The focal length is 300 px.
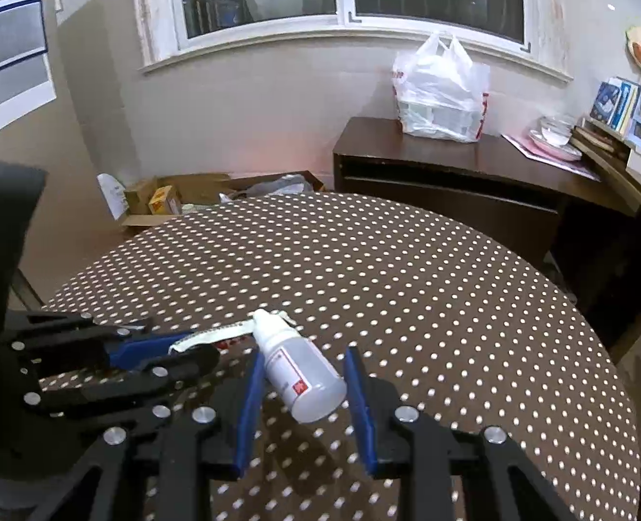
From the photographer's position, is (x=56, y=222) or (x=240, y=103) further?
(x=240, y=103)

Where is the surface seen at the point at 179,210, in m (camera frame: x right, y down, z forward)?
(-0.607, -0.223, 1.192)

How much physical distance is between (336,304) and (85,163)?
1018mm

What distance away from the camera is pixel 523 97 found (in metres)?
0.715

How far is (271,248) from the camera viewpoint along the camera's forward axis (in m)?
0.259

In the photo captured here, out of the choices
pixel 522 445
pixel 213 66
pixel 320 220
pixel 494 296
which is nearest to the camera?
pixel 522 445

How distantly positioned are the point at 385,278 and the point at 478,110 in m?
0.695

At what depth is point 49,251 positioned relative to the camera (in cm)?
63.1

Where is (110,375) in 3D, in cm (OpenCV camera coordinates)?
(-14.3, 7.7, 15.7)

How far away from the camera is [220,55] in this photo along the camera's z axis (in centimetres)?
82.7

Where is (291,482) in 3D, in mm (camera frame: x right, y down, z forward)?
(-12, 106, 115)

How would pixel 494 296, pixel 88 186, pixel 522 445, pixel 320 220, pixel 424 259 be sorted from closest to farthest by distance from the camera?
pixel 522 445
pixel 494 296
pixel 424 259
pixel 320 220
pixel 88 186

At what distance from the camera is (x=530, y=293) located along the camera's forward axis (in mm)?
205

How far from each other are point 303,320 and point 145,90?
124.9 centimetres

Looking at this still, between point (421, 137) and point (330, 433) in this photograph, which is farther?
point (421, 137)

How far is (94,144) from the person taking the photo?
1105 millimetres

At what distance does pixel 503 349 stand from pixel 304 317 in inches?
5.45

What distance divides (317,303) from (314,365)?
0.100m

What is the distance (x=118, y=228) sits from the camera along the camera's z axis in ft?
3.138

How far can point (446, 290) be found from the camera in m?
0.212

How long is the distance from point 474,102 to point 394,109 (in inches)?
11.69

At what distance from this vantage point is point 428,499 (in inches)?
1.71

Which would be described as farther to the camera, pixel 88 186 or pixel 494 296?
pixel 88 186
